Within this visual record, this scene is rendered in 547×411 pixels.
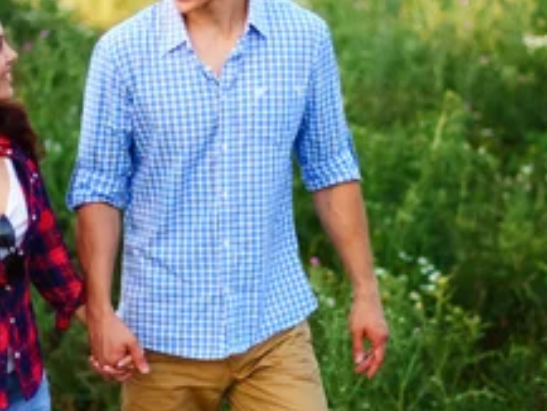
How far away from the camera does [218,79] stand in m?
3.55

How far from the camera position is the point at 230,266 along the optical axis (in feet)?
11.7

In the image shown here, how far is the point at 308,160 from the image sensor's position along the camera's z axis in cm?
379

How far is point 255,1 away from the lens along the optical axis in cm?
361

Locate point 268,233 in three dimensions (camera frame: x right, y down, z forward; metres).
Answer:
(-0.01, 0.07, 3.64)

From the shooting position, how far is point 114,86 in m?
3.53

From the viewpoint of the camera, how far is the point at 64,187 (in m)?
6.64

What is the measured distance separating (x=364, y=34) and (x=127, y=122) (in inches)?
205

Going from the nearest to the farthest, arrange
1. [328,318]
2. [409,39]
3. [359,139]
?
1. [328,318]
2. [359,139]
3. [409,39]

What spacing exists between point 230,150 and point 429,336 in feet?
5.96

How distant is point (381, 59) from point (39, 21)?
2.41 m

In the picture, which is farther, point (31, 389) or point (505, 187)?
point (505, 187)

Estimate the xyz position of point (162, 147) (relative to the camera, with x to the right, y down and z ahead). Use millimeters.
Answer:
(-271, -141, 3566)

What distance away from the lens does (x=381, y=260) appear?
20.5 ft

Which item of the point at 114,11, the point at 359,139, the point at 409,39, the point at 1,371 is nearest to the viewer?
the point at 1,371

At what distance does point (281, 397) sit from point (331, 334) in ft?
4.73

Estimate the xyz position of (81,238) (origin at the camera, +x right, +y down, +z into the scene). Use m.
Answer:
(-0.47, 0.08, 3.57)

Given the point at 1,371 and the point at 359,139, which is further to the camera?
the point at 359,139

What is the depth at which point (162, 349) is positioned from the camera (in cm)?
359

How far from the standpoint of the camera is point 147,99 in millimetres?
3532

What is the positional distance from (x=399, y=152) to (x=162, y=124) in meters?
3.33

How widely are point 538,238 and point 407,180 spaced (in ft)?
2.46

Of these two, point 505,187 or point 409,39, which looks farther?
point 409,39
